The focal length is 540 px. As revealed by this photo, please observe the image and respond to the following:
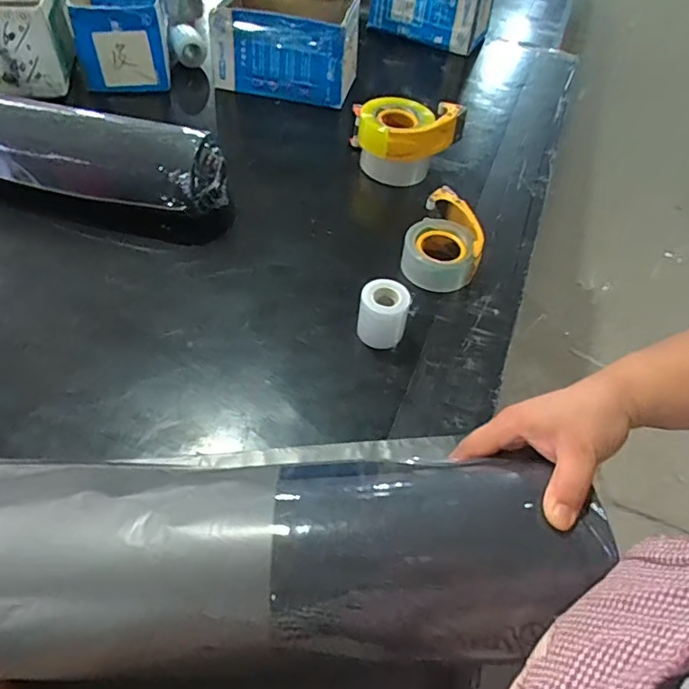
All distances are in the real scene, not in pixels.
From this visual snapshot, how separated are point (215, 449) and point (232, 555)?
215 millimetres

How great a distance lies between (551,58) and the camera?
4.754 ft

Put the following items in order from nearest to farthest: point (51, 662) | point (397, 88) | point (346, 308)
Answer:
point (51, 662) < point (346, 308) < point (397, 88)

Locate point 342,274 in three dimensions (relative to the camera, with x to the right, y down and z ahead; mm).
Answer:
(-3, -104, 777)

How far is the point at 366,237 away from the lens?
838 mm

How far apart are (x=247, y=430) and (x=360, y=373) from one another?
0.509 ft

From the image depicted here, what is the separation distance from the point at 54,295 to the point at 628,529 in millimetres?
1547

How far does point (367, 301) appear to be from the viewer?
64.8 cm

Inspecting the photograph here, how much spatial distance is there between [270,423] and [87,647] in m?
0.279

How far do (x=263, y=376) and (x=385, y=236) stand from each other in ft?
1.076

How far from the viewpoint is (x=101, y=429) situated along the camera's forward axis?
589 mm

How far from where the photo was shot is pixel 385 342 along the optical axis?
68.3 cm

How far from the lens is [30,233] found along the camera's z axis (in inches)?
31.03

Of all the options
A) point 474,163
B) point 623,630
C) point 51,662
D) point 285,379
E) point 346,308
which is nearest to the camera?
point 623,630

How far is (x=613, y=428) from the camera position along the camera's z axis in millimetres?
397

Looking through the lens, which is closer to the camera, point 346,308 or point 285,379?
point 285,379

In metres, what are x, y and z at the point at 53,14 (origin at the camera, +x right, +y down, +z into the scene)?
(-0.590, -0.669, 1.035)

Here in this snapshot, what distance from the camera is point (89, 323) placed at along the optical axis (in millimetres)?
684

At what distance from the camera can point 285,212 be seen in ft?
2.781

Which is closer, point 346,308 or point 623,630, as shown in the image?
point 623,630

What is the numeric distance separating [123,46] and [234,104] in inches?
9.27

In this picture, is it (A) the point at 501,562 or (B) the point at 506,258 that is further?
(B) the point at 506,258

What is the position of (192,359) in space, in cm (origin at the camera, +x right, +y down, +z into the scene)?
(-18.7, 1.8, 66.0)
